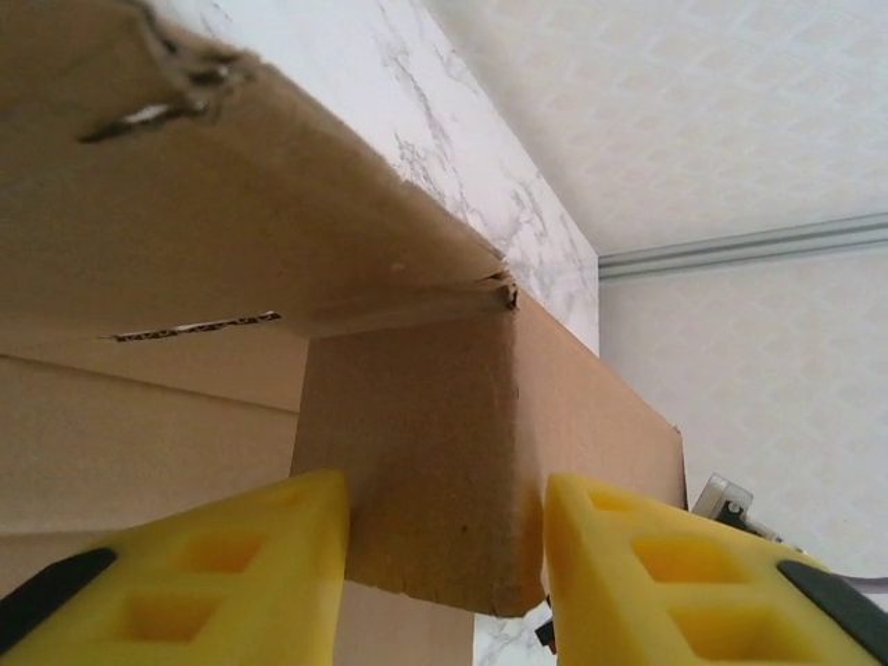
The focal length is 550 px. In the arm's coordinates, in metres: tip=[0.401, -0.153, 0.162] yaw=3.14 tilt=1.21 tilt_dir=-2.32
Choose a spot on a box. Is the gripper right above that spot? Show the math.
Box: pixel (201, 225)
Spot straight below the gripper: (447, 499)
Gap right in the image: about -0.044 m
Gap up in the image: about 0.038 m
Image right, in the arm's axes = (cos(yaw), sin(yaw)) = (cos(3.14), sin(3.14)) = (-1.000, 0.002)
Image up, in the arm's axes = (-sin(yaw), cos(yaw)) = (-0.002, -1.000)
Move = gap right * image right + gap up * image up = -0.044 * (-1.000, 0.002) + 0.038 * (-0.002, -1.000) = (0.044, -0.038) m
New position = tip + move = (0.401, -0.153) + (0.044, -0.038) = (0.445, -0.191) m
Distance to move = sqrt(0.044^2 + (-0.038)^2) = 0.058 m
Lined up (within 0.02 m)? 0.058 >= 0.02, so no
